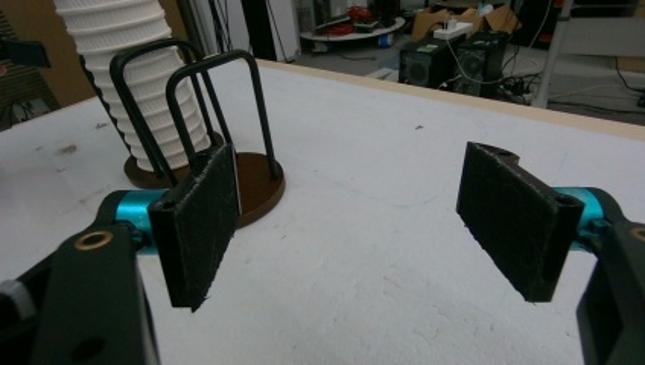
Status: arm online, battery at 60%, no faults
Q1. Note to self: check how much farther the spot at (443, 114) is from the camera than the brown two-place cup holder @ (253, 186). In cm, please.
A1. 9.1 centimetres

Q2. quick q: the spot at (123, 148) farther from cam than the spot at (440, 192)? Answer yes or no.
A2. yes

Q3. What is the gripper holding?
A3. The gripper isn't holding anything.

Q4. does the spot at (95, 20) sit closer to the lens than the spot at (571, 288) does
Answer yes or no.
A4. no

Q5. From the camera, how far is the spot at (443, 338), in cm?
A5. 18.0 centimetres

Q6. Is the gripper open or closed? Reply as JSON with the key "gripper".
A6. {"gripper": "open"}

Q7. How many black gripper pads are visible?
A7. There are two black gripper pads.

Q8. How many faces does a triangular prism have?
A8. A triangular prism has five faces.

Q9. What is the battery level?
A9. It's at 60%.

